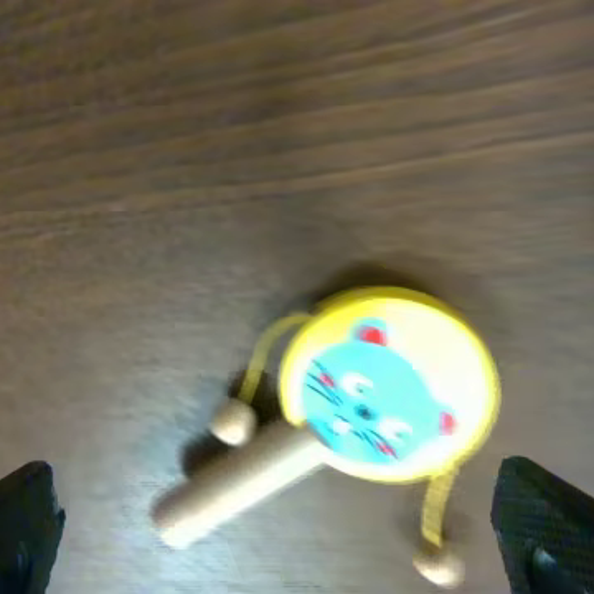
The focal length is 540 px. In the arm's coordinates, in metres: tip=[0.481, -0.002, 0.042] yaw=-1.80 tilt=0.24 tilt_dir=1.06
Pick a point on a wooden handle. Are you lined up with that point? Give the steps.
Wooden handle: at (264, 467)
Spot straight below the gripper: (315, 377)
Error right in the image ≈ -0.012 m
Error up in the image ≈ -0.026 m
Image right, in the arm's axes = (cos(yaw), sin(yaw)) = (cos(-1.80), sin(-1.80)) = (-0.227, -0.974)
Image up, in the arm's axes = (-sin(yaw), cos(yaw)) = (0.974, -0.227)
Move = error right · image right + error up · image up = -0.012 · (-0.227, -0.974) + (-0.026) · (0.974, -0.227) = (-0.023, 0.018) m
Goal = tip + move = (0.481, -0.002) + (-0.023, 0.018) = (0.458, 0.016) m
Distance to move = √((-0.023)² + 0.018²) = 0.029 m
Lined up (within 0.02 m)? 0.029 ≥ 0.02, so no
